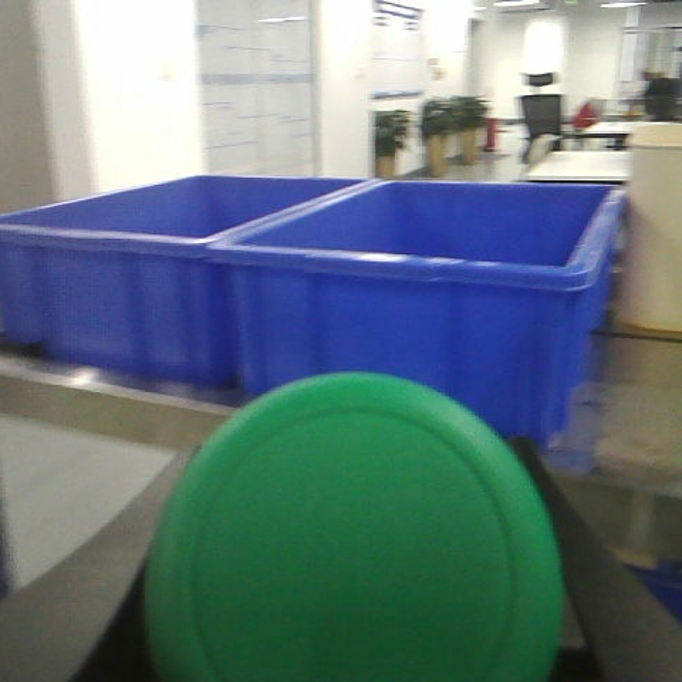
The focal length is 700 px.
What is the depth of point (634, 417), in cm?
65.3
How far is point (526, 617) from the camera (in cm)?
7.9
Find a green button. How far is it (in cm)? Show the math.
Location: (351, 554)
Edges: (158, 527), (551, 527)
Size in the image = 551 - 158 = 393 px
Physical size ~ 4.8 cm
Distance from the camera = focal length * physical size / size in the image = 700 * 4.8 / 393 = 8.5 cm
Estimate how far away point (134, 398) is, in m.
0.72
